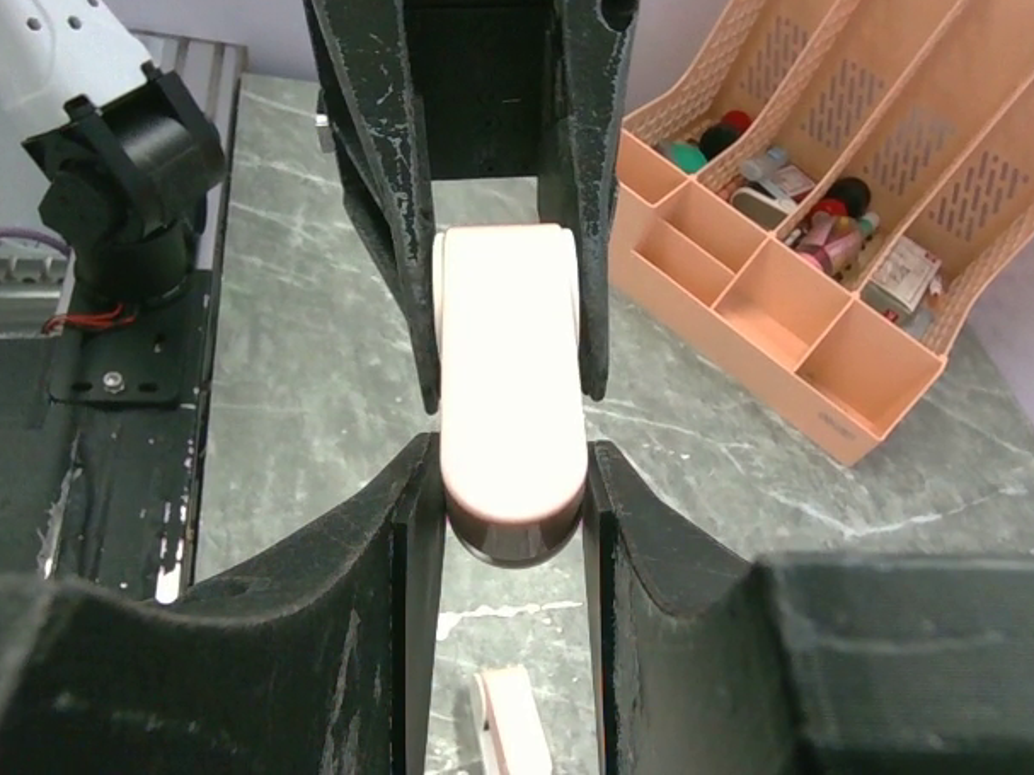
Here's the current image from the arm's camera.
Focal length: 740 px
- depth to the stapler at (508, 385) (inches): 5
